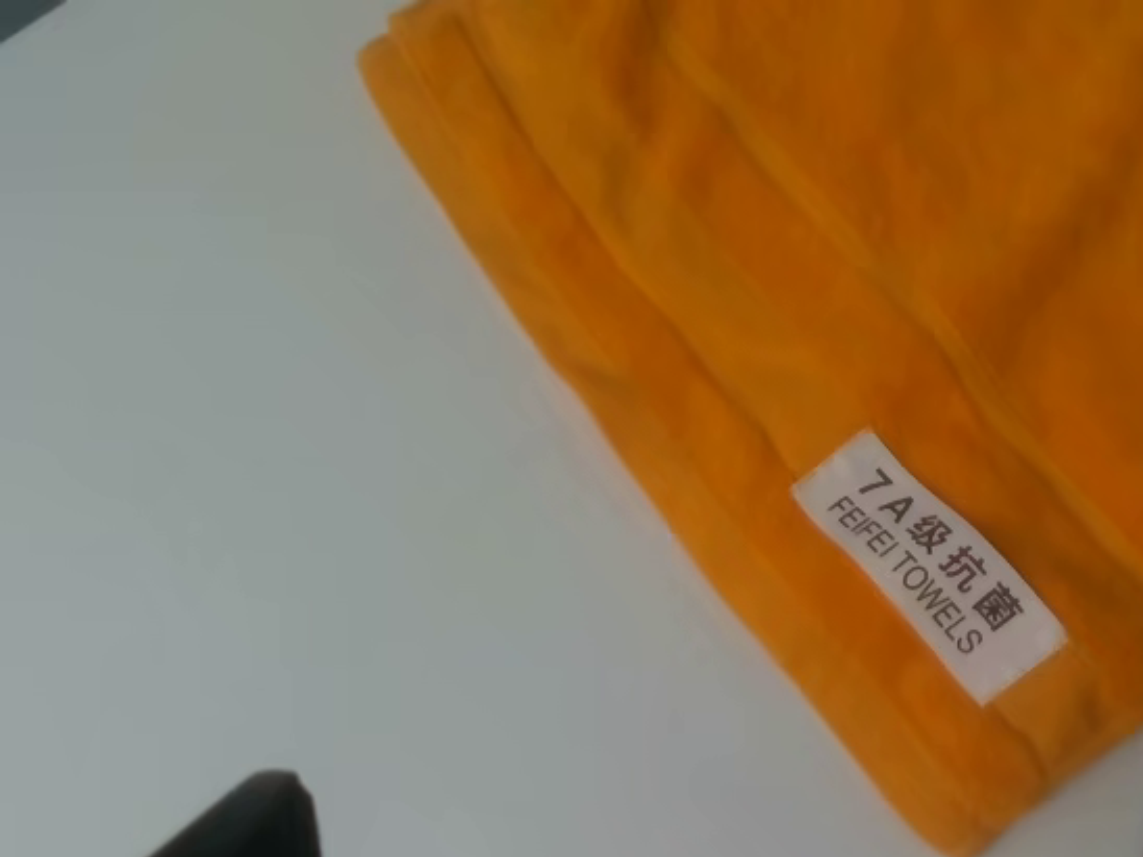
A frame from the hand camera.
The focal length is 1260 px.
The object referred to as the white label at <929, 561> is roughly 7.9 cm long.
